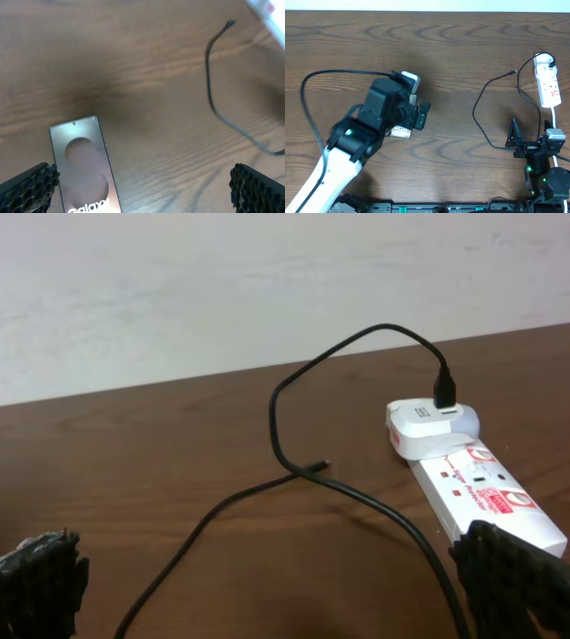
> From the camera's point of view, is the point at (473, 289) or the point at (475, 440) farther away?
the point at (473, 289)
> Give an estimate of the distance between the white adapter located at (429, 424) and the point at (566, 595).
10.7 inches
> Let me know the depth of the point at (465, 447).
13.0 inches
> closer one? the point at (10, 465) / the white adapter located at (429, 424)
the white adapter located at (429, 424)
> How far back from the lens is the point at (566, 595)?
2.6 inches
